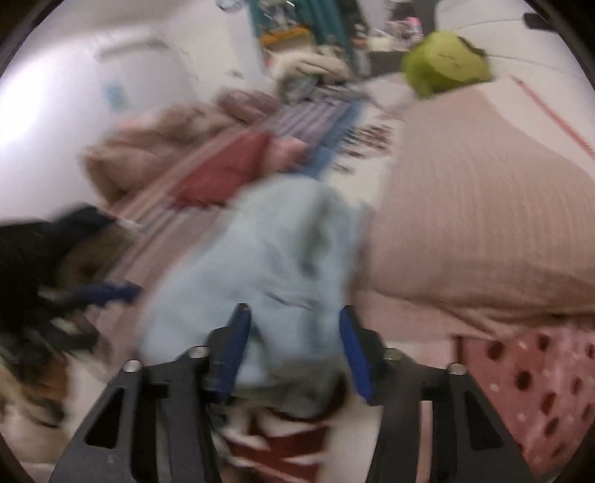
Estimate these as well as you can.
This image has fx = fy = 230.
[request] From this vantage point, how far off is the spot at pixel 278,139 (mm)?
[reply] 427mm
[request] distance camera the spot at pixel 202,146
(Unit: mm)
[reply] 895mm
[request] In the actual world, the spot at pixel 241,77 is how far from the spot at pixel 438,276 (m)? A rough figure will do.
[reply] 3.45m
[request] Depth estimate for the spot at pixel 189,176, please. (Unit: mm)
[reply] 489mm
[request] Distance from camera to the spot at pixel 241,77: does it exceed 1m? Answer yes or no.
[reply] Yes
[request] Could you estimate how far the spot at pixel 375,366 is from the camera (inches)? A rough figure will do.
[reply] 3in
